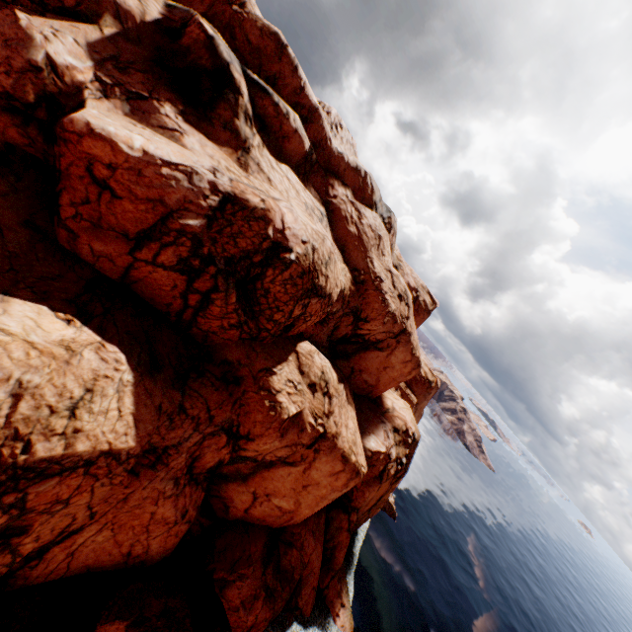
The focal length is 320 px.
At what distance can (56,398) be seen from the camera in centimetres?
1097

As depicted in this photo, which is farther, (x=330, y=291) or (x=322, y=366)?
(x=322, y=366)

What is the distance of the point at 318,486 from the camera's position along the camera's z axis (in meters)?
25.4

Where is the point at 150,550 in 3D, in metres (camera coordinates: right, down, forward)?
(-10.08, 14.29, 19.25)

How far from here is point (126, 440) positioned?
1321 centimetres

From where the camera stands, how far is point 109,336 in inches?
531

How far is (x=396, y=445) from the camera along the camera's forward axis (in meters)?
36.1

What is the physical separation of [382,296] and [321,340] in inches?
303

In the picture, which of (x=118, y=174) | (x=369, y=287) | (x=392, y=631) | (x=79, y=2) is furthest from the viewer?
(x=392, y=631)

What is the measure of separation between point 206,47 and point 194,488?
91.8 ft

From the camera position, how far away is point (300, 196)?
2536 centimetres

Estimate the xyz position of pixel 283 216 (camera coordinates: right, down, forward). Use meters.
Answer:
(-1.94, -6.01, 19.12)

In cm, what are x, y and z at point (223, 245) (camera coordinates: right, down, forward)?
(-498, -381, 1703)

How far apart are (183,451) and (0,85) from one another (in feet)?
62.8

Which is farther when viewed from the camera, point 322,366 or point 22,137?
point 322,366

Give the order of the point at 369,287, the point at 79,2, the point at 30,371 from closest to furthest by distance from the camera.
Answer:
the point at 30,371
the point at 79,2
the point at 369,287

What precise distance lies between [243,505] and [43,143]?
25.8 metres

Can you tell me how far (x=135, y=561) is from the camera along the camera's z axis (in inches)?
755

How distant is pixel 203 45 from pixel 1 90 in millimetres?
11717

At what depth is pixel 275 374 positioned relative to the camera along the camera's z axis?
20.9 meters

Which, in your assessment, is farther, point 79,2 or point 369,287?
point 369,287

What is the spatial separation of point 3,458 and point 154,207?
11.3m

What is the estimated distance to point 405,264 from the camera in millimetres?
43875
